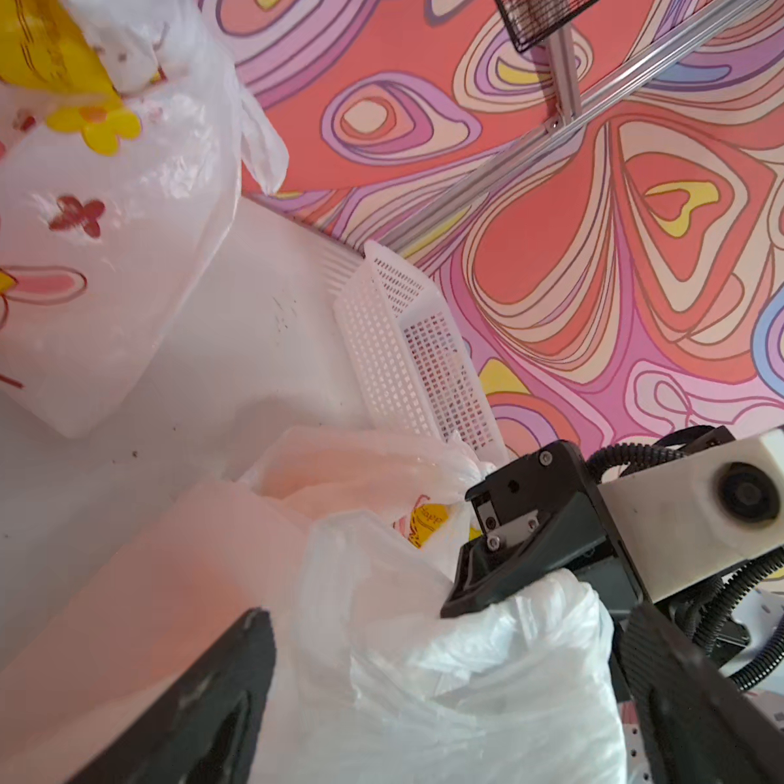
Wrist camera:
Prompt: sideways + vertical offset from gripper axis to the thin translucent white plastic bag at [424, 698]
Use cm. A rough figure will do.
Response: left by 1 and down by 4

